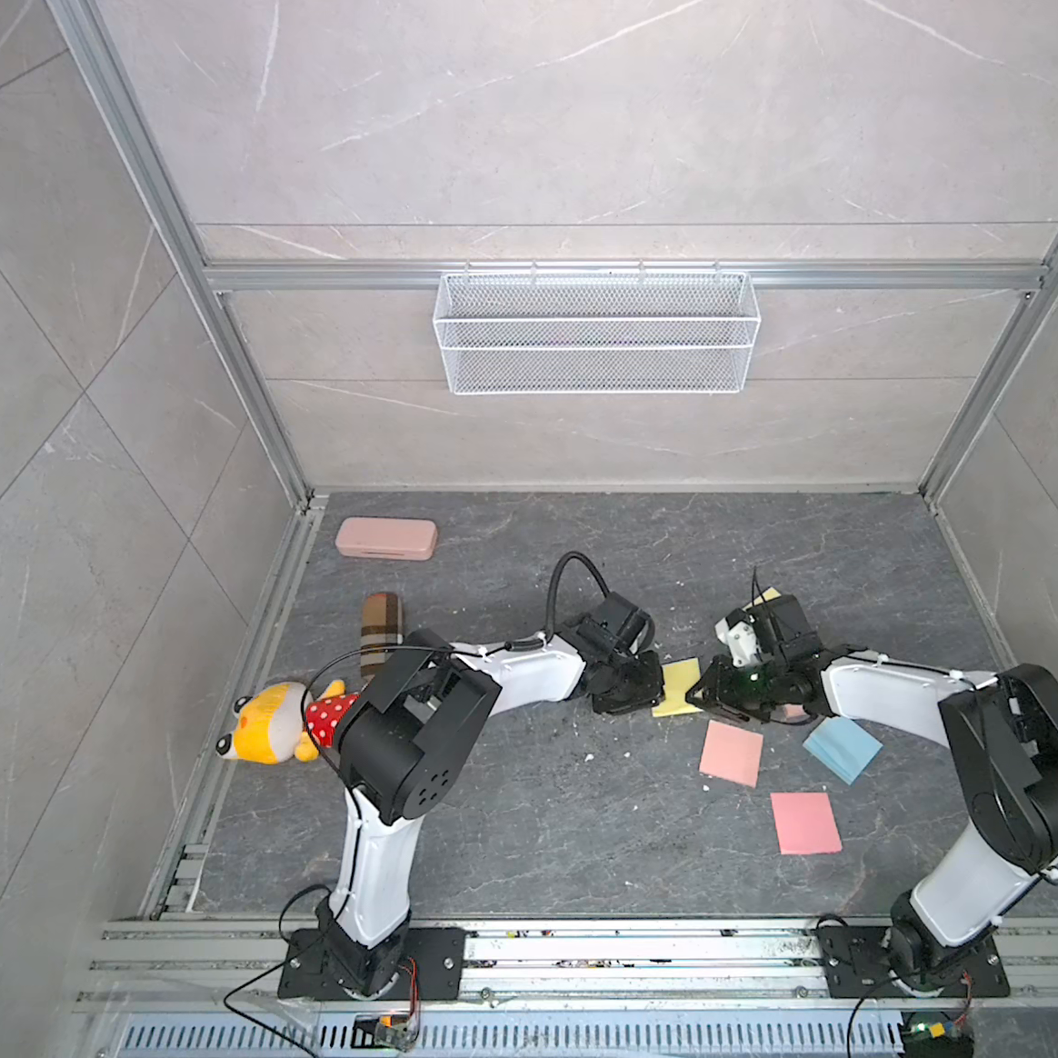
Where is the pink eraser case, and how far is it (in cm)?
(413, 539), 113.2 cm
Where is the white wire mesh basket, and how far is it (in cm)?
(659, 344), 89.8 cm
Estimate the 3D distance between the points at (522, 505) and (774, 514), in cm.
46.2
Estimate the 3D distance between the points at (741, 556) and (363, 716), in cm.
76.0
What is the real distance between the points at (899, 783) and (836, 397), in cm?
61.6
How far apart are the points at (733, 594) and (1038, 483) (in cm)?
48.9
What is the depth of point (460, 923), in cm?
78.4
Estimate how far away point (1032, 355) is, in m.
1.017
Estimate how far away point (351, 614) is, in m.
1.061
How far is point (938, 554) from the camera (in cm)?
115.4
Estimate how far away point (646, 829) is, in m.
0.850
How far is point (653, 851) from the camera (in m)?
0.835
